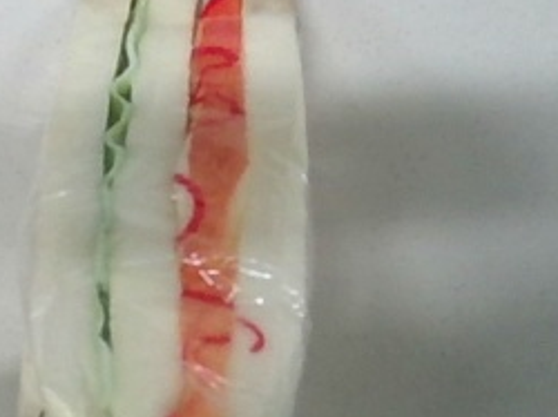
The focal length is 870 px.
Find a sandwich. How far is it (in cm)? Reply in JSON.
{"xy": [166, 353], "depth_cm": 14.5}
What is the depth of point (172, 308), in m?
0.146
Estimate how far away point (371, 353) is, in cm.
21.3
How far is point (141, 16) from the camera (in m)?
0.180
